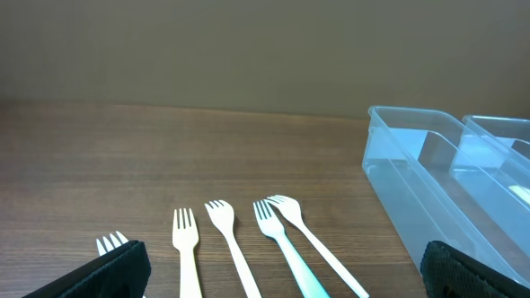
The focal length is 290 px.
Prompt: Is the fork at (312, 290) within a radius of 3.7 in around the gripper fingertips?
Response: nope

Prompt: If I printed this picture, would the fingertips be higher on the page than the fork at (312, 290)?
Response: yep

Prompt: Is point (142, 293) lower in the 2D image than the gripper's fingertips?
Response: yep

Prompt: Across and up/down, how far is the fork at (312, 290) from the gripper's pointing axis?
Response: right: 0.9 in and down: 6.3 in

